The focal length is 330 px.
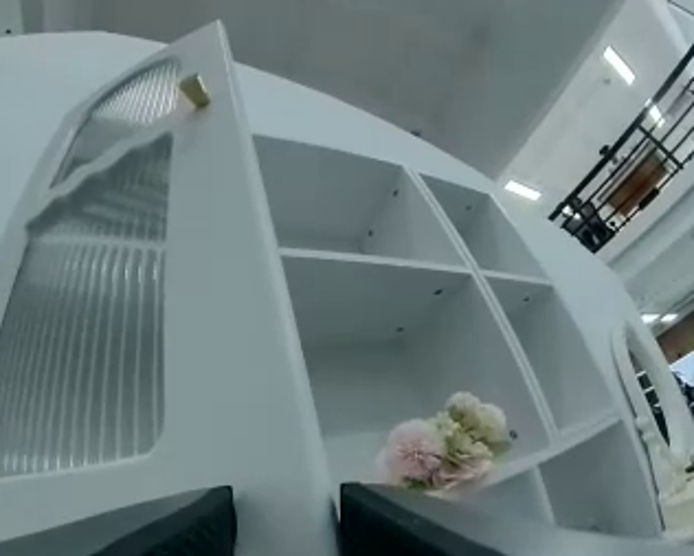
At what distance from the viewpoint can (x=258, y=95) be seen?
4.727 ft

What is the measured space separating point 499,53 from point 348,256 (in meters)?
5.940

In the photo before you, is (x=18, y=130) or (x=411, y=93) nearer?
(x=18, y=130)

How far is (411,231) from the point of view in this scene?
760 mm

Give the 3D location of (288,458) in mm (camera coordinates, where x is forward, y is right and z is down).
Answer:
(99, -18, 60)

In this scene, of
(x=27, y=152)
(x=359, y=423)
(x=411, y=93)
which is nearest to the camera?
(x=359, y=423)

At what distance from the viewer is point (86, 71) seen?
113.1 cm

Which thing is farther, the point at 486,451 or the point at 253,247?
the point at 486,451

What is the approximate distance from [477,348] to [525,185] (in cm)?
623.2

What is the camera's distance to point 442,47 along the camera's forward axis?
459.7 centimetres

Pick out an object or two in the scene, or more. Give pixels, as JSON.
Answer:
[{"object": "door", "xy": [108, 343]}]

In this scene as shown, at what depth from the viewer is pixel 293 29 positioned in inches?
160.97

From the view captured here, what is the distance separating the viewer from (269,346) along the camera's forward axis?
0.117 metres

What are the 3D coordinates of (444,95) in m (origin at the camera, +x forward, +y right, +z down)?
(5.182, 1.627, -2.937)

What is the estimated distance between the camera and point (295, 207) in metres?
0.785

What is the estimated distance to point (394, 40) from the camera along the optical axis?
4.434 meters

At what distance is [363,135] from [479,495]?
4.875ft

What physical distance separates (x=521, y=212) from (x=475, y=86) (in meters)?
4.385
